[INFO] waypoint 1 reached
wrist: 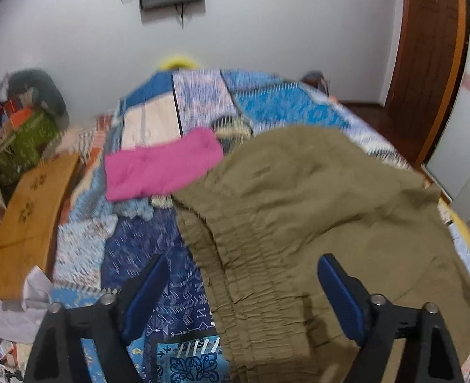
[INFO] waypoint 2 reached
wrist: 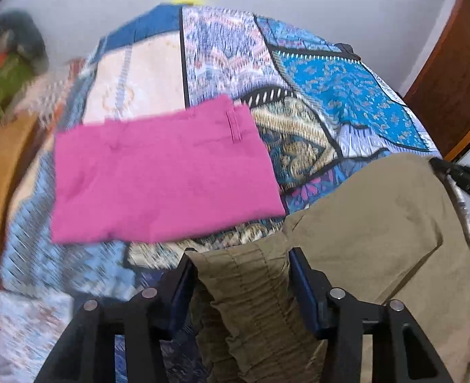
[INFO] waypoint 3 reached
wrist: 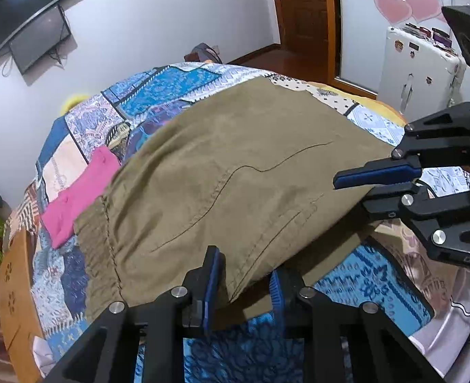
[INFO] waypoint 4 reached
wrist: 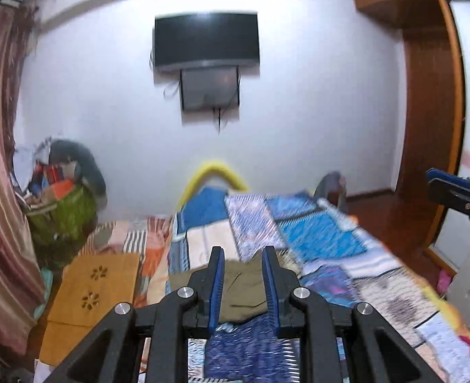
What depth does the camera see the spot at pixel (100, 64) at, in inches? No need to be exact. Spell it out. forty-two inches
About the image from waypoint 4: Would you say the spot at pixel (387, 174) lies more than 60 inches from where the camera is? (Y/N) Y
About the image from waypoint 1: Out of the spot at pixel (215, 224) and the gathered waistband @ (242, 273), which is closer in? the gathered waistband @ (242, 273)
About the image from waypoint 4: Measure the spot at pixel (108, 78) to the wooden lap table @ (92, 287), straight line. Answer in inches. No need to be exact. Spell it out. fifty-three inches
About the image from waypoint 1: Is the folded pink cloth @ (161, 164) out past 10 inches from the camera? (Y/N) Y
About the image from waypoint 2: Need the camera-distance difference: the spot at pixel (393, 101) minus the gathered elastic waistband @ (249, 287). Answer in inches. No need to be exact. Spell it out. eight inches
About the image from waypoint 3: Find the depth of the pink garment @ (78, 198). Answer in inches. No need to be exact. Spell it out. fifteen inches
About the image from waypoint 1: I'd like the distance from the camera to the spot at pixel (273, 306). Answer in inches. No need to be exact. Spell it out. six inches
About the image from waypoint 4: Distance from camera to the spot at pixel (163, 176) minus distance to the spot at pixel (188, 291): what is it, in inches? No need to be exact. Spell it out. fifty-six inches
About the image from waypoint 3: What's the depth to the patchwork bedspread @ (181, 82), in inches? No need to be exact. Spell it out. twenty inches
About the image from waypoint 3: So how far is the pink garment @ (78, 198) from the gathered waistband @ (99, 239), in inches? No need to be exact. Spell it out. twelve inches
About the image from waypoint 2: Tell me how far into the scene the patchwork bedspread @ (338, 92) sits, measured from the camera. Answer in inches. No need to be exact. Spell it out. ten inches
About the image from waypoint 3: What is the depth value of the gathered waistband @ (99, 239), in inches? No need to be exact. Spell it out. seven inches
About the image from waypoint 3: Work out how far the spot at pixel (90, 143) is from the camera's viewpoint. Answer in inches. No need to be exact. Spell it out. nineteen inches
